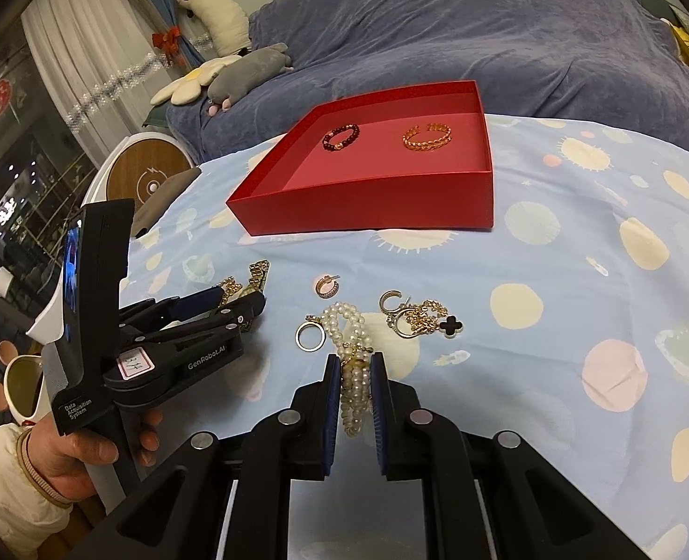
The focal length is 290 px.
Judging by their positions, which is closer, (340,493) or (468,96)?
(340,493)

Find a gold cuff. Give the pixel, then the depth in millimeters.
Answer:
(427, 137), 303 millimeters

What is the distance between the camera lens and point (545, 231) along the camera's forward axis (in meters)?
0.175

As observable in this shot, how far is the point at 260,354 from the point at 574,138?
1.302ft

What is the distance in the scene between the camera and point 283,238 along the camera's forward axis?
0.890ft

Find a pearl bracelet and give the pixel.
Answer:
(349, 338)

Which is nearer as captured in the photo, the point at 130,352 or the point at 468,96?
the point at 130,352

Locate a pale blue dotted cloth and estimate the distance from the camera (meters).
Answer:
(564, 263), 0.154 meters

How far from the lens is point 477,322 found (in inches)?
6.17

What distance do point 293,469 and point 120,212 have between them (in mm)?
130

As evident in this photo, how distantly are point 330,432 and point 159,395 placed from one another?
0.297 feet

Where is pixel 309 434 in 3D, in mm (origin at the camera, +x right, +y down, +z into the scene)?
(-10, 45, 75)

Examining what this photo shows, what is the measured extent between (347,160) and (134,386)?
1.038ft

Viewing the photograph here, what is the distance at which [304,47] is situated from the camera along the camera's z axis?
1067mm

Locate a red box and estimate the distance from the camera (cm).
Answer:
[367,202], 21.0 cm

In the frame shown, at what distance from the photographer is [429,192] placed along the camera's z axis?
0.184m

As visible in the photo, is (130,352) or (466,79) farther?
(466,79)

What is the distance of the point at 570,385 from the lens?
11.1cm

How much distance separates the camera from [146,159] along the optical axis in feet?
3.041

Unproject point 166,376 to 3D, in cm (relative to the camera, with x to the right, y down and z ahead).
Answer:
(-8.6, 4.5, 11.3)

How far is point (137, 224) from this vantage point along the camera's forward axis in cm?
47.6

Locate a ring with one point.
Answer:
(309, 334)

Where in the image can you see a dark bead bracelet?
[341,137]
